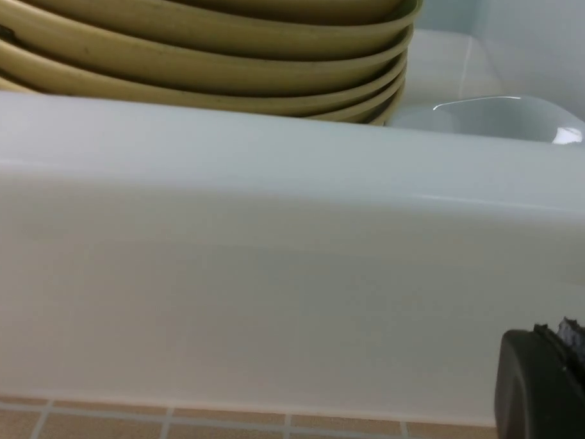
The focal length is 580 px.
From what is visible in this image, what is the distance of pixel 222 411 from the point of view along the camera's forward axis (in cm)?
25.8

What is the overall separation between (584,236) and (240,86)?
0.139 metres

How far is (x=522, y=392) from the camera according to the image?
0.317 ft

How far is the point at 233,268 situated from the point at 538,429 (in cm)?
11.5

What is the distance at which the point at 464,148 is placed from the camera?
17.2cm

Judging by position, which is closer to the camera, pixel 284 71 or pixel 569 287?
pixel 569 287

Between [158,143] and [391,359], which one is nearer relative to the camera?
[158,143]

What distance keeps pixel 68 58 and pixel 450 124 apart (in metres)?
0.197

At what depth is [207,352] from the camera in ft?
0.732

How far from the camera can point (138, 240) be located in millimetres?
174

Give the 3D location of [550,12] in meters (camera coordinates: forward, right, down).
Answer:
(0.448, 0.204, -0.164)

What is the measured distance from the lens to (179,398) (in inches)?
9.95

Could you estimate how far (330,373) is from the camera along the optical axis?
0.759 ft

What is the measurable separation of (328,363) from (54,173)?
12.4cm

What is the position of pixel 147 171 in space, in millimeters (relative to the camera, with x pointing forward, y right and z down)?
(156, -38, -13)

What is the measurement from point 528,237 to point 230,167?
3.38 inches

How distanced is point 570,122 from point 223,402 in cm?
24.3

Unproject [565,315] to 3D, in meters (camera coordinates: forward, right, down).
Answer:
(0.193, 0.093, 0.033)

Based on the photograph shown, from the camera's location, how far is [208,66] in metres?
0.222

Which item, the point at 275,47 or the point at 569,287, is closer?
the point at 569,287

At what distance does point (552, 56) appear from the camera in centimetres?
43.4
